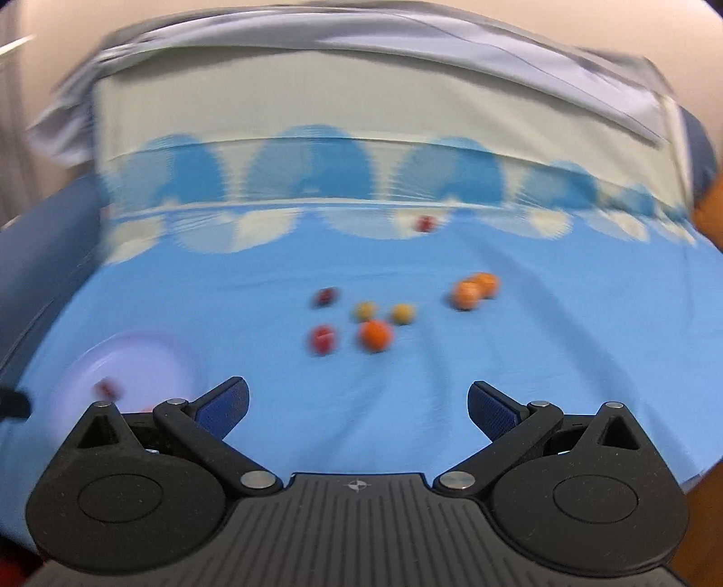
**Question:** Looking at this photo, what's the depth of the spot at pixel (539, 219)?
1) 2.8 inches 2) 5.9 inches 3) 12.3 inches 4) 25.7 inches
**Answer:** 4

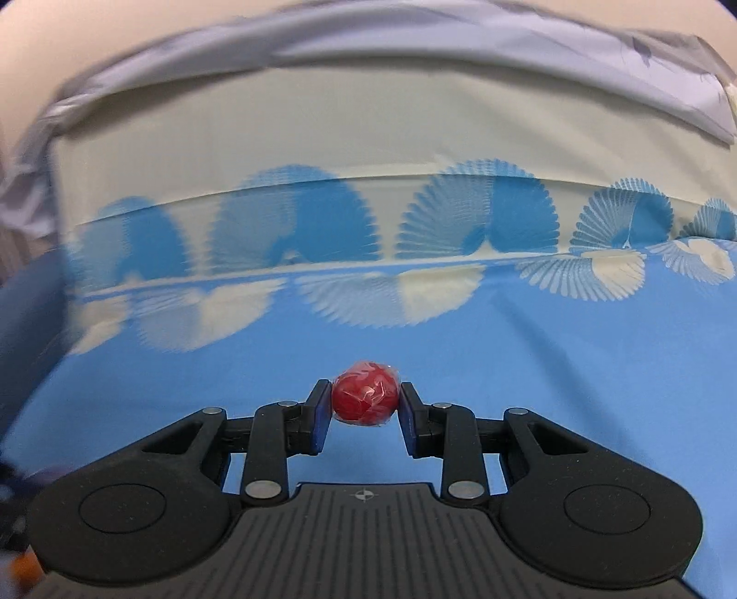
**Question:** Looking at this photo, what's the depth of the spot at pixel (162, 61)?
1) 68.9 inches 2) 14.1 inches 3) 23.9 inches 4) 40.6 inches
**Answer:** 2

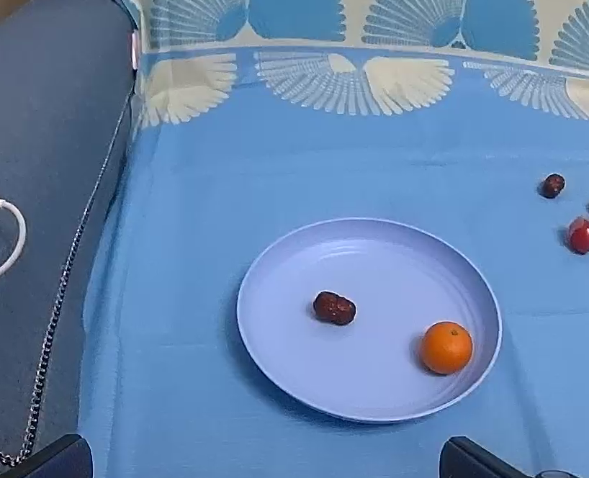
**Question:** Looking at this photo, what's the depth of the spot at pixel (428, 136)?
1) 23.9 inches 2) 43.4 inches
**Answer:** 1

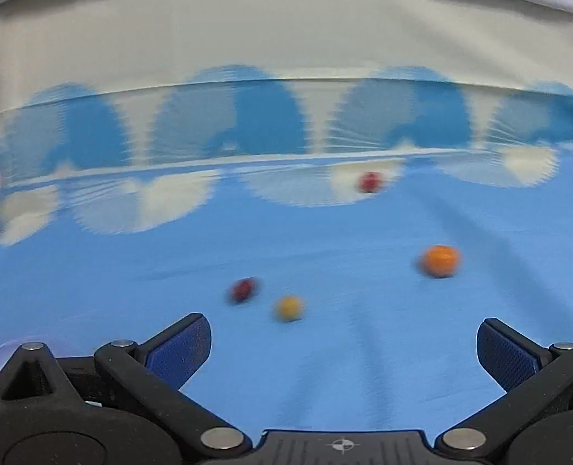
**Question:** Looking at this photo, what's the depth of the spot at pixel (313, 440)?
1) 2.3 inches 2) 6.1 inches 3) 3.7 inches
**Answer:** 1

